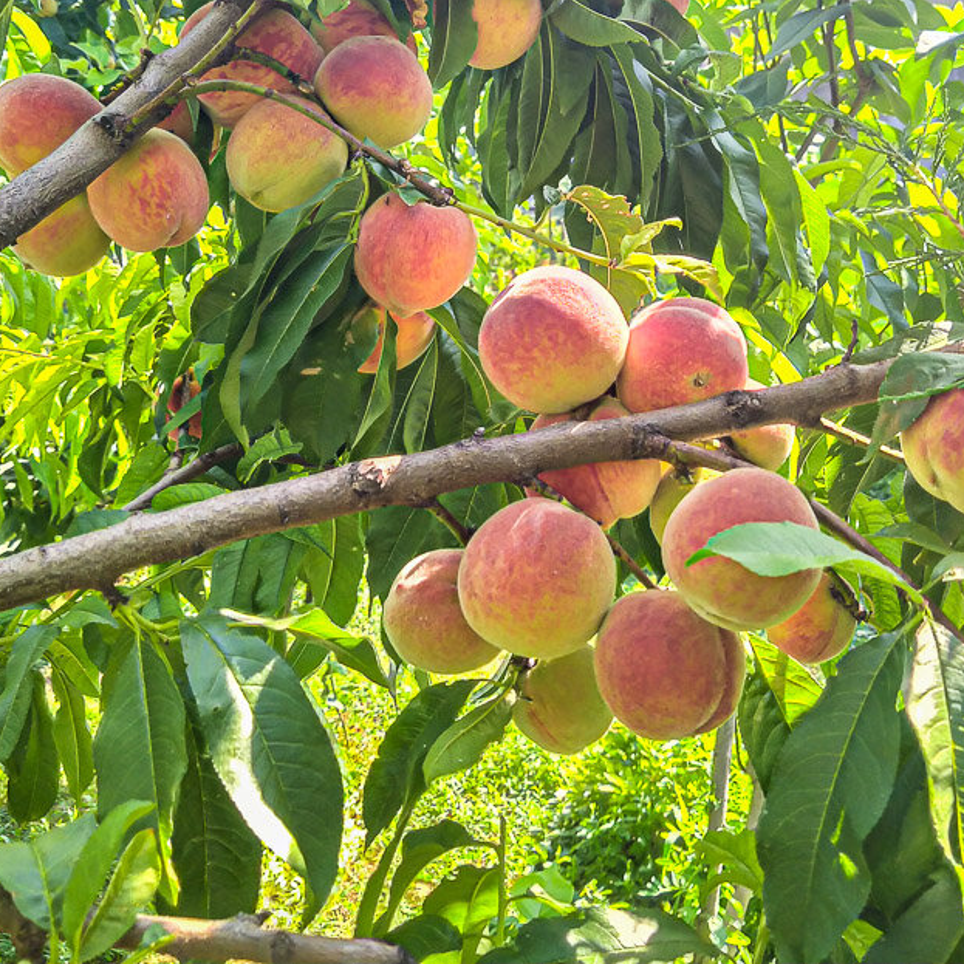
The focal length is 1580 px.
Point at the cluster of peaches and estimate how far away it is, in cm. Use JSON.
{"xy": [574, 556], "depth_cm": 73.9}
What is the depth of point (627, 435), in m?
0.715
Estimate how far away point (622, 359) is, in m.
0.804
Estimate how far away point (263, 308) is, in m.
0.904
